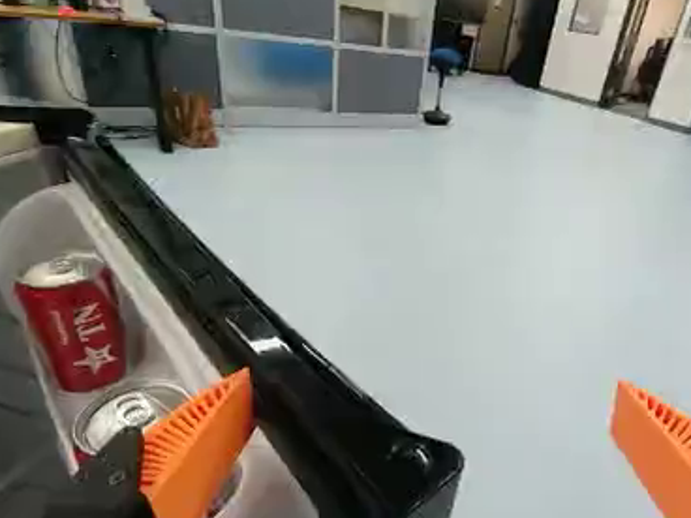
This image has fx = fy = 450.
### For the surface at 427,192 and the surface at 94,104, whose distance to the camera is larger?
The surface at 94,104 lies farther out.

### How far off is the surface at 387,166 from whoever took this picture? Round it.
Roughly 11 feet.

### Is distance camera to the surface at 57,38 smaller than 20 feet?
Yep

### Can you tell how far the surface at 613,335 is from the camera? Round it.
About 5 feet.

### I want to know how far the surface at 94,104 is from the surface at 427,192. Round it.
I get 7 feet.

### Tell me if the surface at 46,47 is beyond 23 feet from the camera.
Nope

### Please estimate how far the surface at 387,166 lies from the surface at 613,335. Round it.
That's roughly 7 feet.

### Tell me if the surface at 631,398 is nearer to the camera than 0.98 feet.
Yep

